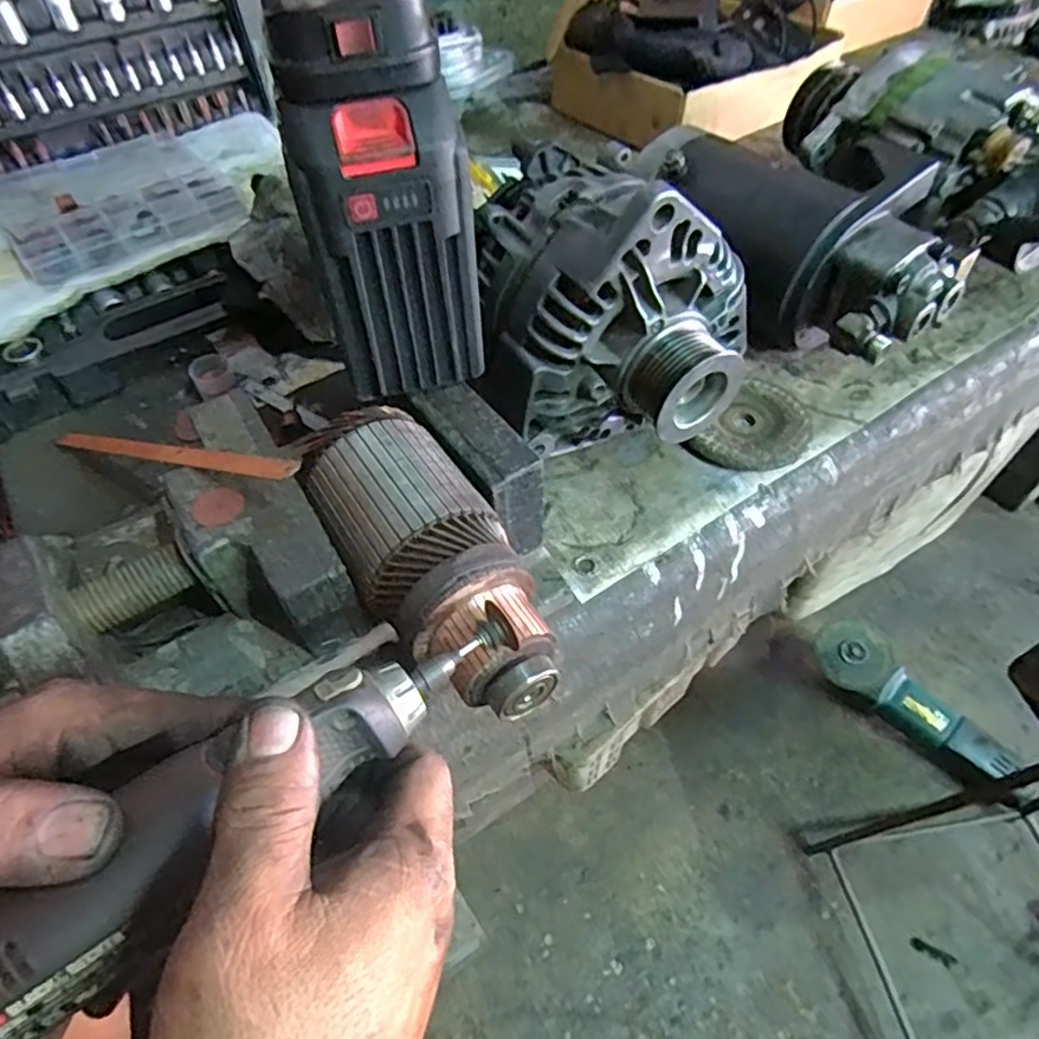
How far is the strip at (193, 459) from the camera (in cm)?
38.9
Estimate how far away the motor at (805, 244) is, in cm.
53.9
